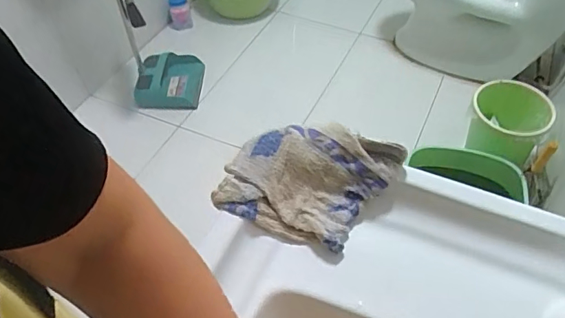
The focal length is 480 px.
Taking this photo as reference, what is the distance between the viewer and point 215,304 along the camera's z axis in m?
0.345

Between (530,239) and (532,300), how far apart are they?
5.9 cm

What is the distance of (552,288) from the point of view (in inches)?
17.03

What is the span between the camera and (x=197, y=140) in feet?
5.807

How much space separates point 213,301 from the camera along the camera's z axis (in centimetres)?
34.5

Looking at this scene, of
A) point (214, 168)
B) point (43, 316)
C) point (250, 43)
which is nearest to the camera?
point (43, 316)

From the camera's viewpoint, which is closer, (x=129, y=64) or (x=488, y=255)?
(x=488, y=255)

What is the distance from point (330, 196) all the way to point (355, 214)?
32mm

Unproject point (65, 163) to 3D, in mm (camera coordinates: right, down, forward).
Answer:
(-137, 3, 313)

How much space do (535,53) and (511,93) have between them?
351 millimetres

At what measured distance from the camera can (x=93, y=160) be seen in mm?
309

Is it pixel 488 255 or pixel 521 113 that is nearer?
pixel 488 255

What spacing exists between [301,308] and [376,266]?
0.083m

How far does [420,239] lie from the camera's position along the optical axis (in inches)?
18.80

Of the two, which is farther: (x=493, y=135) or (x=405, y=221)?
(x=493, y=135)

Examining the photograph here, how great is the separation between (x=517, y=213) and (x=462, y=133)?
3.780 ft

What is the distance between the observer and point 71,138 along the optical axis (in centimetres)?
30.1

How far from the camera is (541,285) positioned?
1.430 ft

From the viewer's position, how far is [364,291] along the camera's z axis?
17.78 inches

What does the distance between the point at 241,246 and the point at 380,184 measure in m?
0.155

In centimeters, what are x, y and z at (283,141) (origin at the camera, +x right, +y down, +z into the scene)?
(0.1, -1.9, 51.3)

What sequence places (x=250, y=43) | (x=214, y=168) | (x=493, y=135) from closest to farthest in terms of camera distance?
(x=493, y=135), (x=214, y=168), (x=250, y=43)

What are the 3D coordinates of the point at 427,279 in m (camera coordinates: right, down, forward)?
(0.139, 0.116, 0.454)
